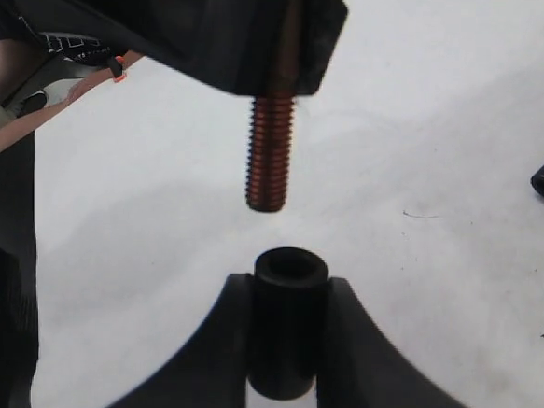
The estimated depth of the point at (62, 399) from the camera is 31.0 centimeters.
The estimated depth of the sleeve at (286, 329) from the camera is 11.1 centimeters.
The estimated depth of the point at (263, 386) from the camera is 11.9 centimeters.
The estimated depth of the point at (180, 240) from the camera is 35.2 centimeters.
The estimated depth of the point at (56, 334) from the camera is 35.1 centimeters.
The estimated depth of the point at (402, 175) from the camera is 29.2 centimeters.
